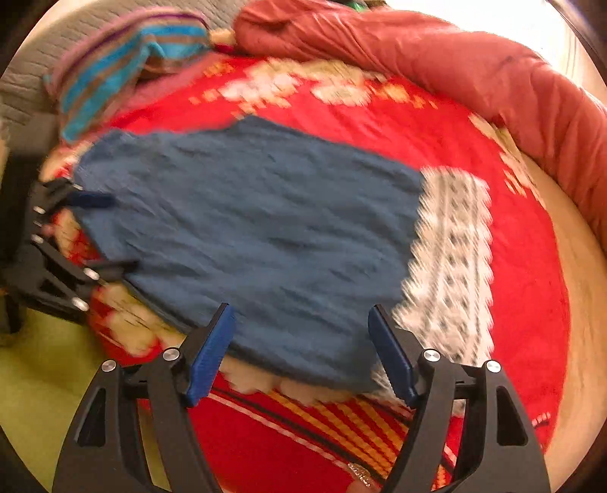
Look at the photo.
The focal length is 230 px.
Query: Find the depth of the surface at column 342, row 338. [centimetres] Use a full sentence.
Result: From the viewpoint of this photo, the surface at column 342, row 338 is 12.3 centimetres away.
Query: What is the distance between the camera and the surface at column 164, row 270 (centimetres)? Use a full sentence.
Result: From where the picture was taken, the surface at column 164, row 270 is about 14.6 centimetres away.
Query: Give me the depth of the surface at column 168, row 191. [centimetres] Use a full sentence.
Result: From the lens, the surface at column 168, row 191 is about 20.2 centimetres away.
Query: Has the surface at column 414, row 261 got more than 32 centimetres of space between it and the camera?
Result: no
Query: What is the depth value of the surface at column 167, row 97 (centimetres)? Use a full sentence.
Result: In camera coordinates, the surface at column 167, row 97 has a depth of 42.9 centimetres.
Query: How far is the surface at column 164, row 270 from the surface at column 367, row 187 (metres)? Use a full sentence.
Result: The surface at column 164, row 270 and the surface at column 367, row 187 sit about 0.175 metres from each other.
